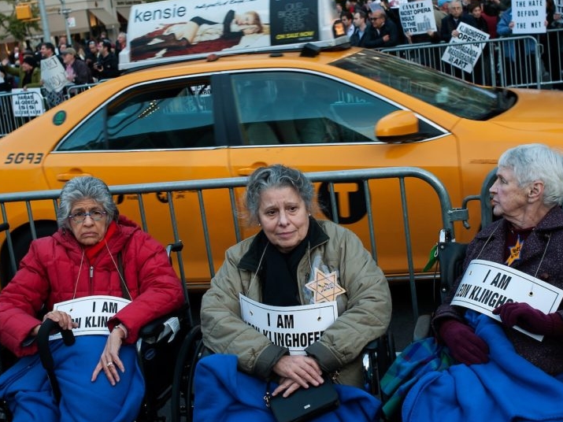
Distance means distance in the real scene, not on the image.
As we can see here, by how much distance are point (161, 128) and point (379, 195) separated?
1.62 meters

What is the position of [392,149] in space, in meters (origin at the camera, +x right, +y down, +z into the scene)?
(0.69, -0.38, 5.56)

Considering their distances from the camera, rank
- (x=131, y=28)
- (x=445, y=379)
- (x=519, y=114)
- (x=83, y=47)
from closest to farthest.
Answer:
(x=445, y=379) → (x=519, y=114) → (x=131, y=28) → (x=83, y=47)

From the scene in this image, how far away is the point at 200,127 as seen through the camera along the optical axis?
602cm

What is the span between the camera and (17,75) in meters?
23.9

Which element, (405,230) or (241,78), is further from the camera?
(241,78)

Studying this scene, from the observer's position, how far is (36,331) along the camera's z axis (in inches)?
163

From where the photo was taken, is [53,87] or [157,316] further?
[53,87]

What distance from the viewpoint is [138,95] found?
20.3ft

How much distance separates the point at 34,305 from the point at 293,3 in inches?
123

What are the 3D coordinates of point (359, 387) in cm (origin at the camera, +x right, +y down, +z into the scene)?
(32, 73, 370)

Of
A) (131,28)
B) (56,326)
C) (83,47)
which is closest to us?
(56,326)

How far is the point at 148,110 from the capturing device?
20.3 ft

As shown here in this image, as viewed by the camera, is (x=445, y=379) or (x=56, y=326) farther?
(x=56, y=326)

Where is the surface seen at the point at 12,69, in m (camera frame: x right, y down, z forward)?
(-7.08, -3.73, 23.85)

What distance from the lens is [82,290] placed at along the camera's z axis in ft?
14.3

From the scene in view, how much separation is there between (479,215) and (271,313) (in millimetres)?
1944

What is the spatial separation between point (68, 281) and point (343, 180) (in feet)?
4.74

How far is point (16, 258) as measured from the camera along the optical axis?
6163 mm

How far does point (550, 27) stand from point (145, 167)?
9384 mm

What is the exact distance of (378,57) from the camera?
21.6 ft

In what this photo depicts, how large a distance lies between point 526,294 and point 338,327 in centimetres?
76

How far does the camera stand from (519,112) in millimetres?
5809
